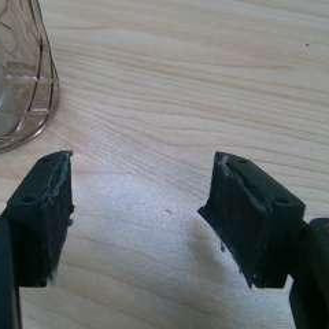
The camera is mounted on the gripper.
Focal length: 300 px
Query: the depth at the point at [256, 133]? A rough figure will do. Say it as you would aloud.
Result: Fifteen centimetres.
Query: Need depth of the point at [325, 51] from the camera. A rough figure will do. Say it as you would aloud.
Result: Eighteen centimetres.
Query: What depth does the camera see the point at [156, 32] at? A rough figure will do. Say it as you would aloud.
Result: Nineteen centimetres.
Query: Give me the depth of the point at [261, 25]. A rough figure will do. Say it as you would aloud.
Result: Twenty centimetres.
Query: How far off is the point at [325, 51] from the point at [32, 41]? A rough figure will do. Say it as you would aloud.
Result: Sixteen centimetres.
